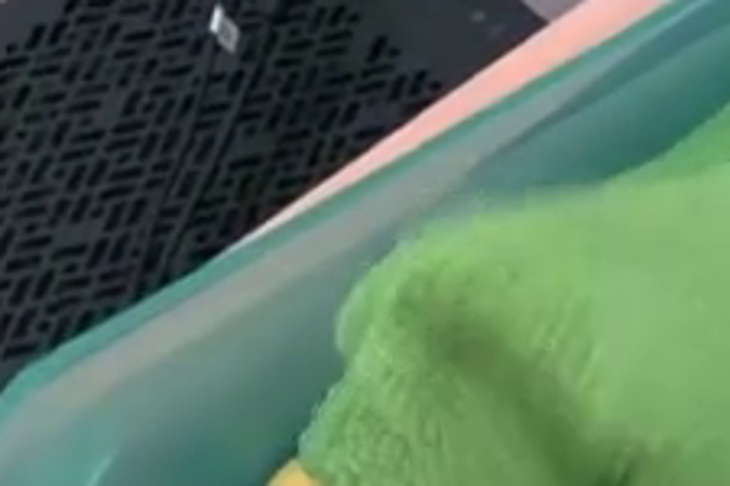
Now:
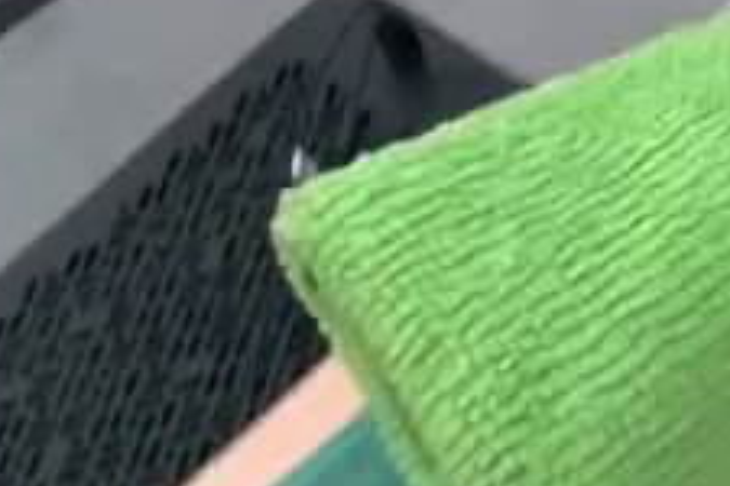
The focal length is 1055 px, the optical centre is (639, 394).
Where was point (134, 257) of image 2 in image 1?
[17, 101]
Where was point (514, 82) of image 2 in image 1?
out of view
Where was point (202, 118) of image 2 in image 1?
out of view
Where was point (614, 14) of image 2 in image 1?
out of view
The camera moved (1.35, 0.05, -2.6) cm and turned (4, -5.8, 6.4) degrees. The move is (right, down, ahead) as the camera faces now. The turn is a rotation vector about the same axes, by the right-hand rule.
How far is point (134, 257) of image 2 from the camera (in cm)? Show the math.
In image 1: (17, 101)
Lens distortion: small
Without the rotation = (17, 101) rotated by (-4, 5.8, -6.4) degrees = (138, 252)
Disparity in y = 252 - 257 = -5 px, too small to triangulate
Depth by eye ≈ 55.0 cm
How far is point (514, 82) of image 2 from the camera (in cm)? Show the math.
In image 1: out of view, so can't triangulate
Depth by eye ≈ 60.6 cm
